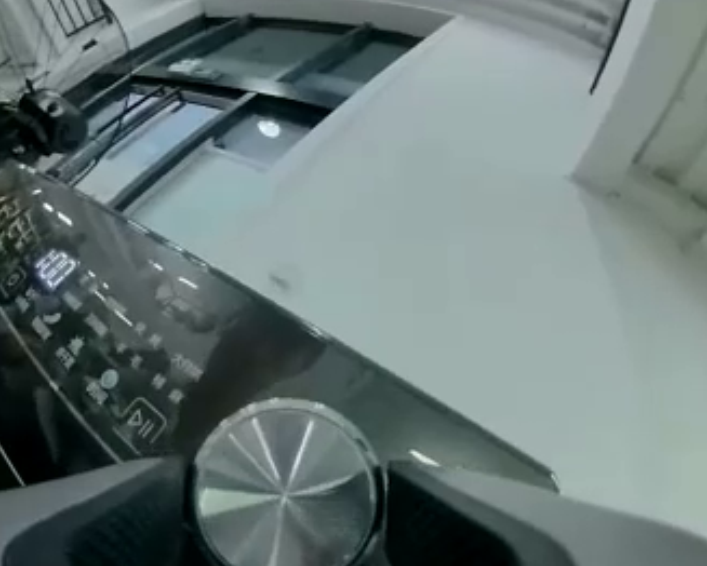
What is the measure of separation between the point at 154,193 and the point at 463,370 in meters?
1.91

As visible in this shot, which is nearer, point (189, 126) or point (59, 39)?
point (189, 126)

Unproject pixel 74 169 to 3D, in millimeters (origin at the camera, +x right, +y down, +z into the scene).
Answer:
(-1997, -897, 1787)

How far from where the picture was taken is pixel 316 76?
273.5 cm

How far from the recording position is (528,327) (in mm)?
1037

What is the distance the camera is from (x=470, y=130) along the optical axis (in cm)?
159.3

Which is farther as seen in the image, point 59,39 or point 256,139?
point 59,39

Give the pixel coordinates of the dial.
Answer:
(282, 500)

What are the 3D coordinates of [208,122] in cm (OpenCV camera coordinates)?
(-97.8, -116.7, 202.9)

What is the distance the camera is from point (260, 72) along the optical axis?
2764 mm

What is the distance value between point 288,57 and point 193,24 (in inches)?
86.63

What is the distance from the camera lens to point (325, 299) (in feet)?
3.40

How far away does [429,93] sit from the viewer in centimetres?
177.4

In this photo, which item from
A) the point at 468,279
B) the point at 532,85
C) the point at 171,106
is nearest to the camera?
the point at 468,279

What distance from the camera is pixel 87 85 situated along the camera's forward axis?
2743mm

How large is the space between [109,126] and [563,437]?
3.36m

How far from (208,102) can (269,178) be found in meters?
1.58

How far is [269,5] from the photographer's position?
337.4 cm
